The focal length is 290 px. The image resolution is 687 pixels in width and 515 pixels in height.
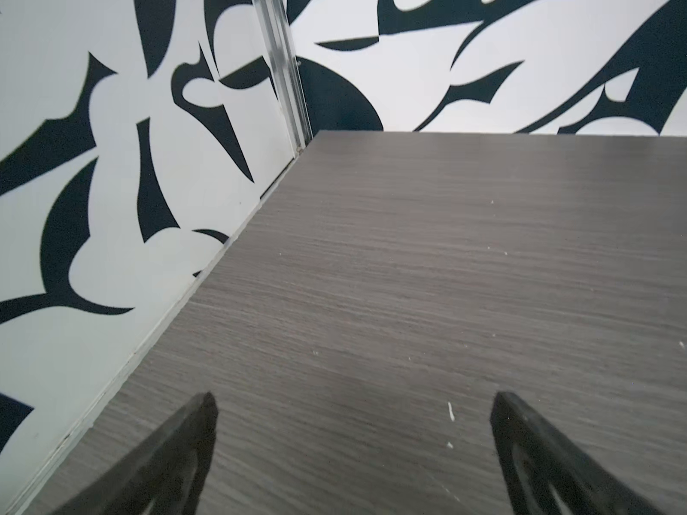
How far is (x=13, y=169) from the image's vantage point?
0.710 feet

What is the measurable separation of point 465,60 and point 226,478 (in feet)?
1.660

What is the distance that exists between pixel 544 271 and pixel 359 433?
19.6cm

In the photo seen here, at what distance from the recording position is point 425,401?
19.3cm

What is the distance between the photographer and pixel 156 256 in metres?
0.329

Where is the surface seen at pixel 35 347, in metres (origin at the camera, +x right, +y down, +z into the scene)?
(-0.250, 0.068, 0.245)

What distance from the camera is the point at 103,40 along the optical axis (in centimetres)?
25.2

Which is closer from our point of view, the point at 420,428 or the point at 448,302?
the point at 420,428

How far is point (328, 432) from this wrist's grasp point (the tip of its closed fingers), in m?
0.112

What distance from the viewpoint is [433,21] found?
37.8cm

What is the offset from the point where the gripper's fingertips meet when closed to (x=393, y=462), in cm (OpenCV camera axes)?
(2.8, 6.6, 7.9)

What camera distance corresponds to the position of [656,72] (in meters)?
0.336

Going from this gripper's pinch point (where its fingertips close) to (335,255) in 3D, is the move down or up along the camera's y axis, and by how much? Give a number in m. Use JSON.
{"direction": "up", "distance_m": 0.050}

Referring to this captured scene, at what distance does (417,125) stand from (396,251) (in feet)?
0.934

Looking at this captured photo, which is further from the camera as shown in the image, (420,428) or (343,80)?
(343,80)

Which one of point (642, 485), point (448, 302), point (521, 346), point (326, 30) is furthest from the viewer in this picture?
point (326, 30)

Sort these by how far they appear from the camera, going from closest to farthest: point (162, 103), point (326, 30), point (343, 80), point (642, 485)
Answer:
point (642, 485)
point (162, 103)
point (326, 30)
point (343, 80)

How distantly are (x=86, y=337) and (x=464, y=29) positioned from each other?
1.790 ft

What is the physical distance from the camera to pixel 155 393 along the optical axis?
22.8 centimetres

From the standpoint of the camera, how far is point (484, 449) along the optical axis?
171mm

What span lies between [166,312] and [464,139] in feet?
1.476

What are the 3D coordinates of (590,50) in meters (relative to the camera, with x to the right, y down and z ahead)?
(0.313, -0.245, 0.345)

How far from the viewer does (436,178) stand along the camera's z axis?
358 mm

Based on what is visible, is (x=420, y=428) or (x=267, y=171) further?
(x=267, y=171)

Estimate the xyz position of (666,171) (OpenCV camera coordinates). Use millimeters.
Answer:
(356, -88, 302)

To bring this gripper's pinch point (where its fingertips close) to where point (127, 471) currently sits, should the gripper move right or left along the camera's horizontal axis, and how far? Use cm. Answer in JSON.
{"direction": "left", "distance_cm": 4.9}

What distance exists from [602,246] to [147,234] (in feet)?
1.470
